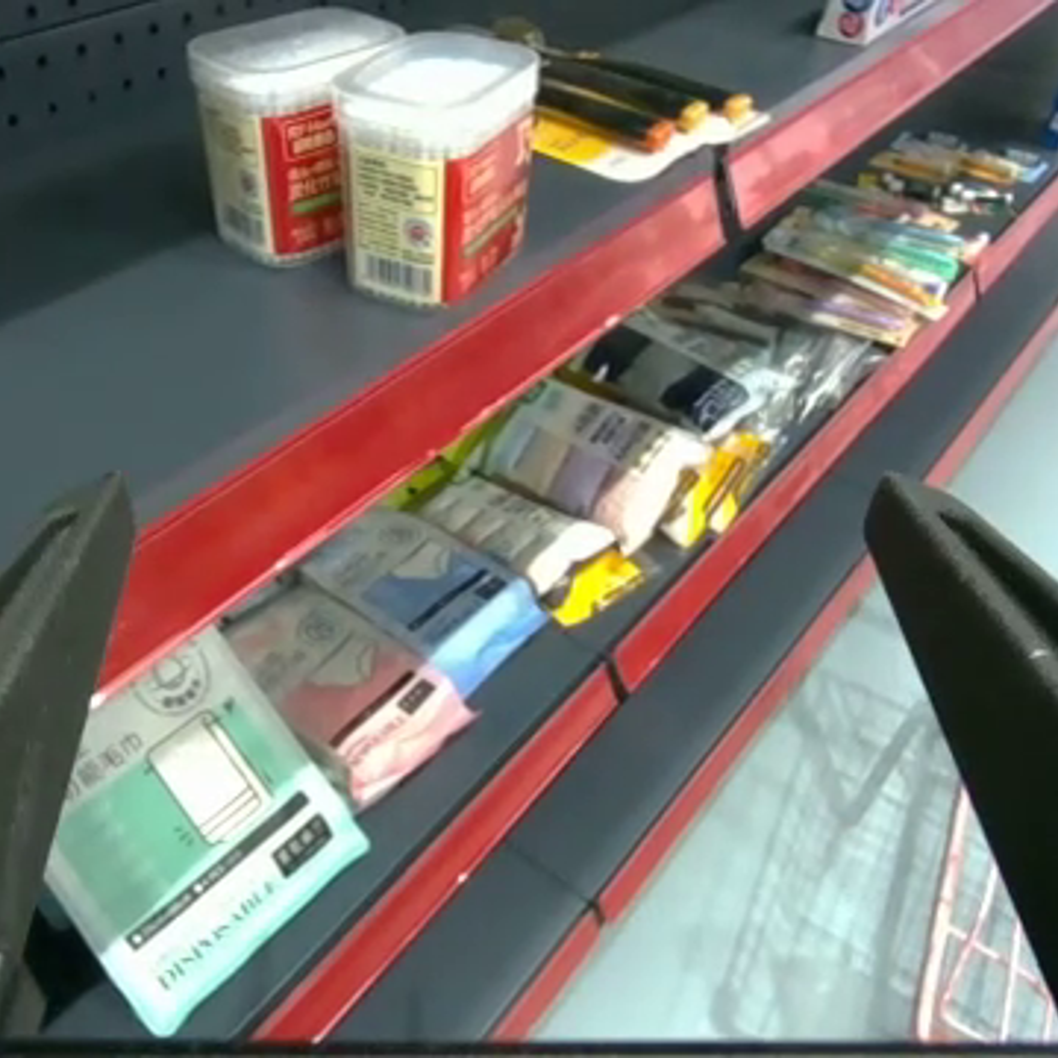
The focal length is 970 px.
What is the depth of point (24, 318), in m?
0.394
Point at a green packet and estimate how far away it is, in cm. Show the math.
Location: (210, 836)
Edges: (71, 916), (299, 745)
Size in pixels = √((299 − 71)² + (916 − 745)²) = 285 px
Real size ≈ 17.1 cm
Distance = focal length × real size / size in pixels = 970 × 17.1 / 285 = 58.2 cm
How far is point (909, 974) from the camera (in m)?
1.118
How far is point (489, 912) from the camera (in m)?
1.033
